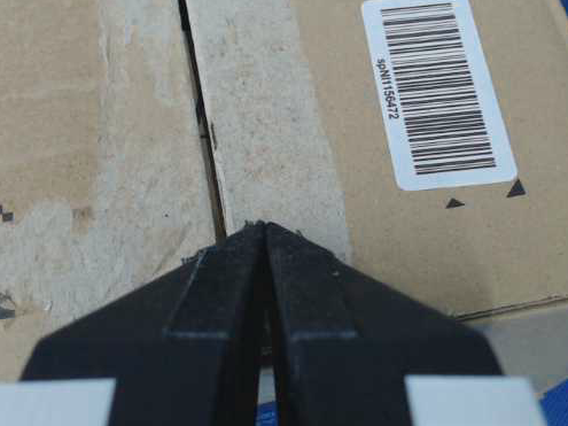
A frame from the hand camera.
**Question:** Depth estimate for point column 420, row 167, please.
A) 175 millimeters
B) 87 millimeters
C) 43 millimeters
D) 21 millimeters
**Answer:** A

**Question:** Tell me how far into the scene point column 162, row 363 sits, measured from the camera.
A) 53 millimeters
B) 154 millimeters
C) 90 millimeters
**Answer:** C

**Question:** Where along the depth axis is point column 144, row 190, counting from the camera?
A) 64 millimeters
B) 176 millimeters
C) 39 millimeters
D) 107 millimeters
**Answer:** B

